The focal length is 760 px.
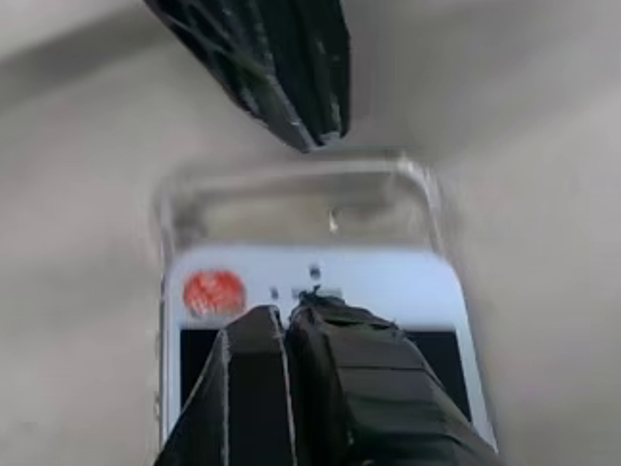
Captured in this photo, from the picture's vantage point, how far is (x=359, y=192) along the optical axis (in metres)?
0.168

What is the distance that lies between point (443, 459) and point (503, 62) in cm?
14.8

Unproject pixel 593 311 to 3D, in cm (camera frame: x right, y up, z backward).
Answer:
(5.8, -1.7, -16.4)

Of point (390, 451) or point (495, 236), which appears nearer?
point (390, 451)

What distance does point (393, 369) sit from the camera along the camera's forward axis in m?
0.076

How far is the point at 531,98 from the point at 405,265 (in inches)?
2.63

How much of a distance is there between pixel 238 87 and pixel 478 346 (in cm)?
7.0

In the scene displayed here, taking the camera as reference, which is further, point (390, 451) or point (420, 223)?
point (420, 223)

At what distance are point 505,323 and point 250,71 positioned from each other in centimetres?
7.3

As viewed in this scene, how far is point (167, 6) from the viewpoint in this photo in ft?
0.475

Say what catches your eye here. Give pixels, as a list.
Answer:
- clear plastic phone case [298, 202]

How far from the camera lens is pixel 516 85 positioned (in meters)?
0.191

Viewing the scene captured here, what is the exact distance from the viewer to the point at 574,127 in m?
0.188

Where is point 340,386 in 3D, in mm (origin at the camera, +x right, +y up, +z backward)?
(3, -14, -70)

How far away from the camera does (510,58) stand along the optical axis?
19.5 centimetres

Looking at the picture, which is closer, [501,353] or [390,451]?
[390,451]

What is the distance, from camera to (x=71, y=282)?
0.478ft

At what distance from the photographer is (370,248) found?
149 millimetres
